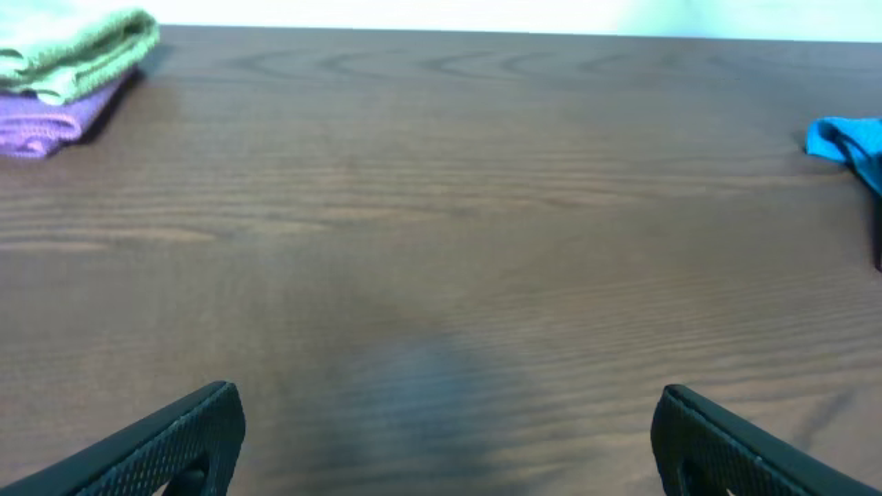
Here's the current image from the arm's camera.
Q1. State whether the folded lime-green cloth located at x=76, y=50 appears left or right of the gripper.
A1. left

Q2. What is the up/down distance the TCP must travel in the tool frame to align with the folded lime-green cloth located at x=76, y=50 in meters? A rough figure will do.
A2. up by 0.06 m

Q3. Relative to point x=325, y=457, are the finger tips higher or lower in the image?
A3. higher

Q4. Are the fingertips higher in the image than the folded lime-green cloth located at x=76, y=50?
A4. no

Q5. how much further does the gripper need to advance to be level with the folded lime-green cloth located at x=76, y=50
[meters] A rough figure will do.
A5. 0.30 m

